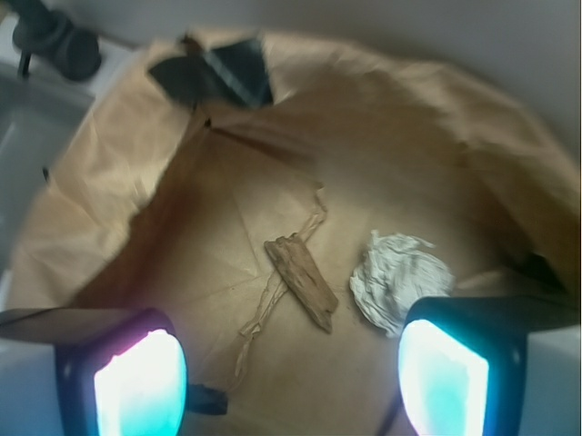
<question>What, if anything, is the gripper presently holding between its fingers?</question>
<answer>Nothing; it is empty.</answer>
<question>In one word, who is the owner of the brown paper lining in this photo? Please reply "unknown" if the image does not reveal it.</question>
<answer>Unknown</answer>
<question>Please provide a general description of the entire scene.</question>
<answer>The camera looks down past two brightly glowing gripper fingers onto a surface of creased brown paper. A brown, wood-like piece, a thin twisted tan strip and a crumpled whitish wad lie on the paper, with a dark piece near the upper edge. Grey surfaces are visible beyond the paper.</answer>
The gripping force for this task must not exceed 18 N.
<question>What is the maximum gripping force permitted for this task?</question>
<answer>18 N</answer>
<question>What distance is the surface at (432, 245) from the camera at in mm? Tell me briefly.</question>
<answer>Close to 193 mm.</answer>
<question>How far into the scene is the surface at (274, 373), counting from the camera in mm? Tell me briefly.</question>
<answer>I'd say 186 mm.</answer>
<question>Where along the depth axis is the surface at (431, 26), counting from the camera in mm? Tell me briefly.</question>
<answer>The depth is 112 mm.</answer>
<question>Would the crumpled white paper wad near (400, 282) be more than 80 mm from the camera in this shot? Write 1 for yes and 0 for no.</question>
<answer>1</answer>
